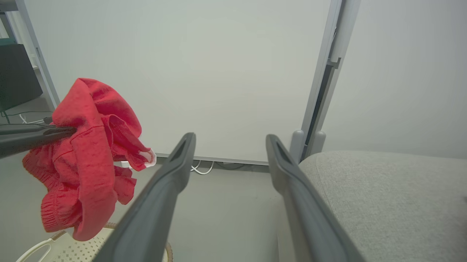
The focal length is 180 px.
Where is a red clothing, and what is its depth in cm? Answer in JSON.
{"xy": [70, 164], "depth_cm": 17.2}
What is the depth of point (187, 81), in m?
0.613
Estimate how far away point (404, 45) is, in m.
0.495
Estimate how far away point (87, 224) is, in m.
0.169
